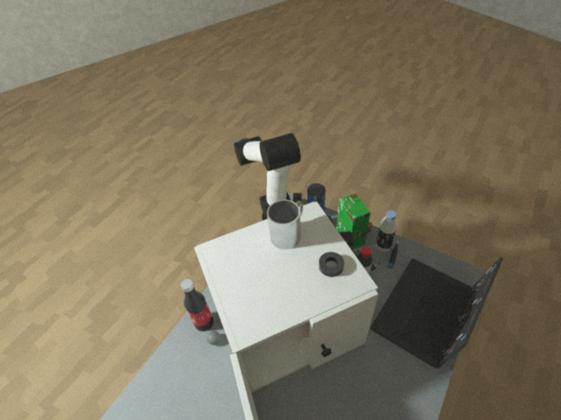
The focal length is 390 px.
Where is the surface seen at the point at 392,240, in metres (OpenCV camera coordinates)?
(0.376, 0.103, 1.297)

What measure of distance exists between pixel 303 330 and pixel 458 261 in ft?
1.900

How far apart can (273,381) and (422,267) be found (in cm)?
60.1

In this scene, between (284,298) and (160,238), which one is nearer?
(284,298)

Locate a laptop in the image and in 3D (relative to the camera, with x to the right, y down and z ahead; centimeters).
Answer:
[433, 312], at (46.0, 31.0, 116.3)

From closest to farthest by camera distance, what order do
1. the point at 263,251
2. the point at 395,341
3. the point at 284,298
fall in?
the point at 284,298
the point at 263,251
the point at 395,341

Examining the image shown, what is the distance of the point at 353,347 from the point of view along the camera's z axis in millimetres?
1103

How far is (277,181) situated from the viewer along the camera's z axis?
1175mm

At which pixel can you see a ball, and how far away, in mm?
(213, 337), 1124 mm

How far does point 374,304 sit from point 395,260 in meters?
0.389

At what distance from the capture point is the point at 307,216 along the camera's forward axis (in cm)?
107.8

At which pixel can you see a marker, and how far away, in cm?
[393, 257], 129.6 cm

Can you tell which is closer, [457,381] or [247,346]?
[247,346]

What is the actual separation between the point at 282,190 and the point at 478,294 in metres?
0.637

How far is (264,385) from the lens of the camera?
1057 millimetres

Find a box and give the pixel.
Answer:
[353, 218]

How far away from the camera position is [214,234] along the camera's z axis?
2206 mm

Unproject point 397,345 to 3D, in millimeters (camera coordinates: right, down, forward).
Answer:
(339, 391, 1111)

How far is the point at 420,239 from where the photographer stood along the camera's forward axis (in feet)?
6.885

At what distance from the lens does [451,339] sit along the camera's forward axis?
1054 millimetres

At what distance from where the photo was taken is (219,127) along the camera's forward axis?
113.57 inches
